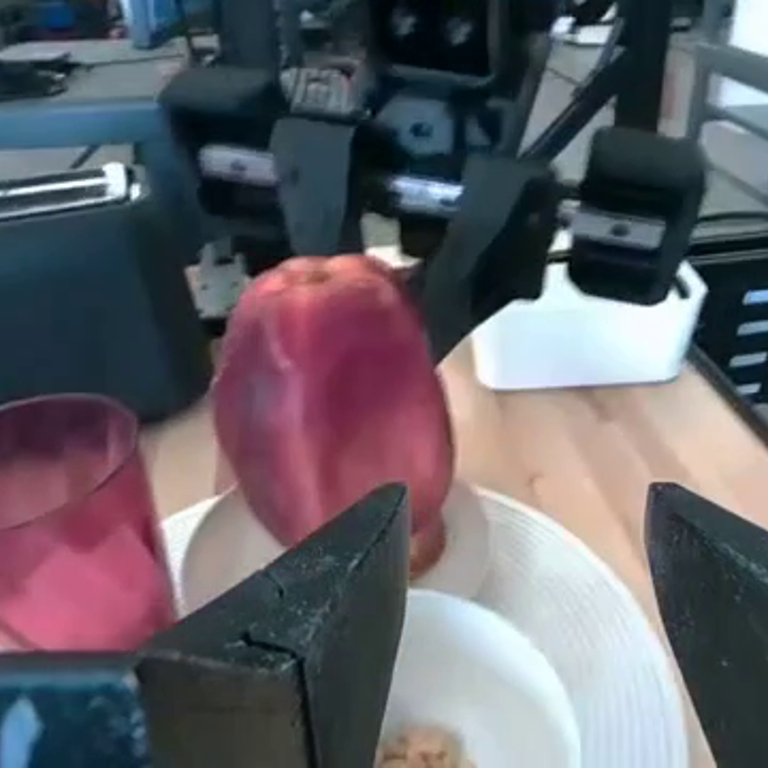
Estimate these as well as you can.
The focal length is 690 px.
> For the hand to aim right at the small plate at x=231, y=551, up or down according to its camera?
1) up
2) down
2
> For the hand to aim right at the bowl at x=476, y=685, up or down according to its camera?
1) down
2) up
1
> Give the along-axis distance from the fingertip plane to the bowl at x=476, y=685.
1) 0.035 meters
2) 0.093 meters
3) 0.057 meters
4) 0.152 meters
4
> From the wrist camera view, how far is the cup at x=22, y=493 from the fingertips?
1) 0.300 meters
2) 0.181 meters
1
> Is the small plate at x=231, y=551 on the left or right of the gripper as seen in the photo?
1) left
2) right
1
> By how much should the gripper move forward to bring its tips level with the small plate at x=231, y=551?
1) 0.406 meters
2) 0.593 meters
3) 0.278 meters
3
> what's the side-to-side gap from the fingers to the bowl at x=476, y=685
0.006 meters left.
